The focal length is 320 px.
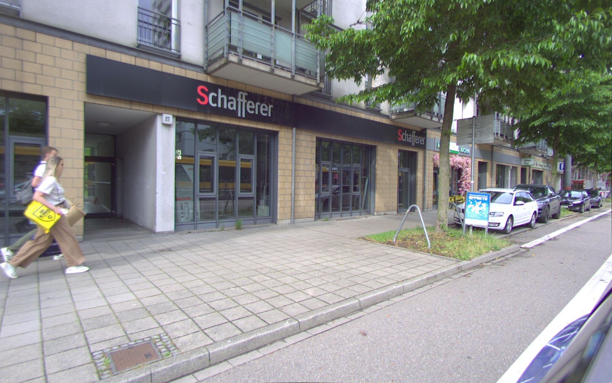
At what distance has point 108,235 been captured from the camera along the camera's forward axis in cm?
781

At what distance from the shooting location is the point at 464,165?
64.2 ft

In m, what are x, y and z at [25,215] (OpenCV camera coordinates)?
(-3.66, 0.35, 4.20)

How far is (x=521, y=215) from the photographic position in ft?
36.7

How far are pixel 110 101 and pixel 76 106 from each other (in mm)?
660

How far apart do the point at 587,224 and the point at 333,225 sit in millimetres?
11382

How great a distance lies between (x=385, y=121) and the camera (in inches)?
554

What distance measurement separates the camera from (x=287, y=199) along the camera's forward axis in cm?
1059

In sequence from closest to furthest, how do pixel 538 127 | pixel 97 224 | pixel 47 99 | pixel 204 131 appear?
pixel 47 99 → pixel 97 224 → pixel 204 131 → pixel 538 127

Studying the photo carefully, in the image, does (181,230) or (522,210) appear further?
(522,210)

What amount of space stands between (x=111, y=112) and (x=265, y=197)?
5068 mm

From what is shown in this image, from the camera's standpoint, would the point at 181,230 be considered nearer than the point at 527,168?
Yes

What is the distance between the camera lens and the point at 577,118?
53.4 ft

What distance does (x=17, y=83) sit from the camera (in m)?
6.18

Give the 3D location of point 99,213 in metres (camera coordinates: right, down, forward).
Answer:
(-7.45, 0.90, 11.66)

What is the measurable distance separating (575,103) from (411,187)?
34.2 ft

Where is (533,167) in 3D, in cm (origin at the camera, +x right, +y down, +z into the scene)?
(2123, -183, 2898)

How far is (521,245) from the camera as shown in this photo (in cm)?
822

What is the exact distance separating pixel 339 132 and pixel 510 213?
6.39m

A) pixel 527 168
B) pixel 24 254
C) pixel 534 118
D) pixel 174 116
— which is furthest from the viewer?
pixel 527 168

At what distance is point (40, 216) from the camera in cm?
428

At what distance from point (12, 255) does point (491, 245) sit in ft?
30.0

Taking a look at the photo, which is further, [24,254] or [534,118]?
[534,118]
